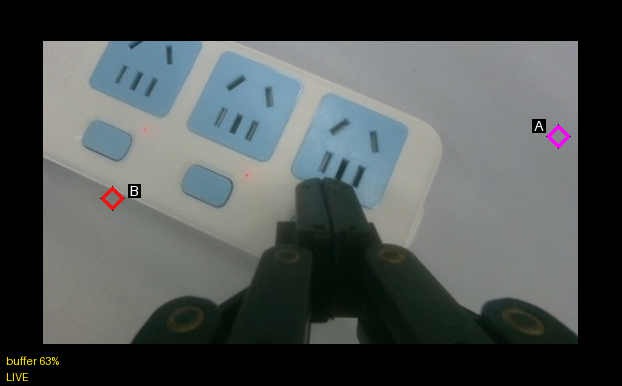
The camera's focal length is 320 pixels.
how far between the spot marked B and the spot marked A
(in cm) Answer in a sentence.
The distance from the spot marked B to the spot marked A is 21.0cm.
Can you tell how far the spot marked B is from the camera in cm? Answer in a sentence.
The spot marked B sits 14.1cm from the camera.
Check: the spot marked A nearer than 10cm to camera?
No.
